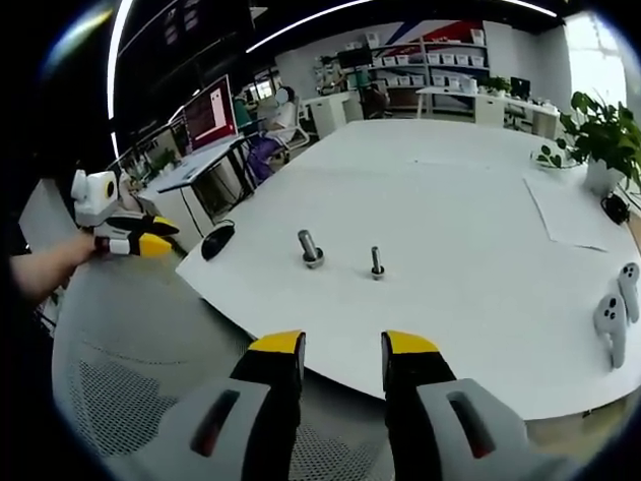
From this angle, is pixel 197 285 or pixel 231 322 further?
pixel 197 285

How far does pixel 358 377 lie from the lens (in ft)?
0.702

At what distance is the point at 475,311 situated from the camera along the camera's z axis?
22.0 centimetres

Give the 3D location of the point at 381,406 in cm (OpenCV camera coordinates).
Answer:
(6.5, 18.9, 18.3)

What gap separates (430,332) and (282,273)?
0.851ft

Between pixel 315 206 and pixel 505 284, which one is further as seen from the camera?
pixel 315 206

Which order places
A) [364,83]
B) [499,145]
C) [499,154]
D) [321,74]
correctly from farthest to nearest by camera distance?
[321,74]
[364,83]
[499,145]
[499,154]

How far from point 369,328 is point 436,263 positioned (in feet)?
0.479

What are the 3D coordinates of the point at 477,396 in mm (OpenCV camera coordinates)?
(49, 51, 41)

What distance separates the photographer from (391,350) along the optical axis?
0.085 metres

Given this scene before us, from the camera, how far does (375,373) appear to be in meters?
0.212

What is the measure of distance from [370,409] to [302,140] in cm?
268.5

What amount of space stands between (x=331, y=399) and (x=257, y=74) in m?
6.349

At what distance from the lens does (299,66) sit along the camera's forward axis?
430.0 cm

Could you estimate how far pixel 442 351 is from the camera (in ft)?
0.666

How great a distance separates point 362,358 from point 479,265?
226 millimetres

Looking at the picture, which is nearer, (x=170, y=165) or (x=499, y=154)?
(x=499, y=154)

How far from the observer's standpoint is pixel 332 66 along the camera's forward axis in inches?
153.93

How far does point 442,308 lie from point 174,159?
3864 millimetres

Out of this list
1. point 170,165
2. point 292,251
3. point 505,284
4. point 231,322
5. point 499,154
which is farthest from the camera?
point 170,165

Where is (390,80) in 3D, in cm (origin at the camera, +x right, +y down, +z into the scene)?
(182.2, -434.4, 442.2)

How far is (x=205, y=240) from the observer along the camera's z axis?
49.6 centimetres

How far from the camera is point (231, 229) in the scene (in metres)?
0.529
